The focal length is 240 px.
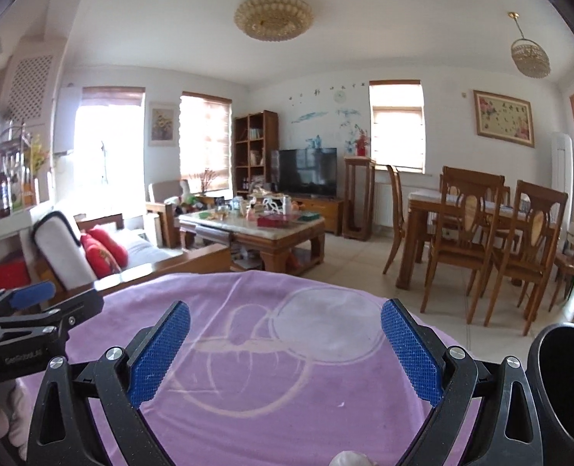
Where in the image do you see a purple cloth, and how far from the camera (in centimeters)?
(281, 397), 17.9 centimeters

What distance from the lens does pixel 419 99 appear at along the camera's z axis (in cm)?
270.4

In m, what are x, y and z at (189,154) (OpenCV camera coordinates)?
(-1.634, -1.326, 3.628)

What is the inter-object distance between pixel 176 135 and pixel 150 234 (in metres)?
1.720

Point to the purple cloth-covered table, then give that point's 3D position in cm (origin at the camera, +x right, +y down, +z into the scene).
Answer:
(266, 413), at (-1.7, 15.4, 16.1)

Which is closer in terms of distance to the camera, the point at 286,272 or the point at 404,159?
the point at 286,272

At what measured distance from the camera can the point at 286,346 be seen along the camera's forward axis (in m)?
0.250

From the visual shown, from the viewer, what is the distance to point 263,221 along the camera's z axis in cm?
197.5

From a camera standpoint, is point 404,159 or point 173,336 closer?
point 173,336

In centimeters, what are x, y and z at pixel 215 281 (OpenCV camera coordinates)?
(-12.2, 8.2, 39.0)

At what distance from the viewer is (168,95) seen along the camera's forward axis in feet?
10.071

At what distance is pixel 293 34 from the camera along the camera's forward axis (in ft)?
6.437

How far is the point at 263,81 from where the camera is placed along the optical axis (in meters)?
3.997

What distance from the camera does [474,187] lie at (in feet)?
3.590

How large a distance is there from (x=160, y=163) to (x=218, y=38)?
209.4 centimetres

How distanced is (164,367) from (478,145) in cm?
376.4

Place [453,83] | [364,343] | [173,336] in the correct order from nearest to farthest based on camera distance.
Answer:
[173,336]
[364,343]
[453,83]

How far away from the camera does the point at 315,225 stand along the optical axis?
2.159 metres

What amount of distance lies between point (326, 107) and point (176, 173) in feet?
8.795
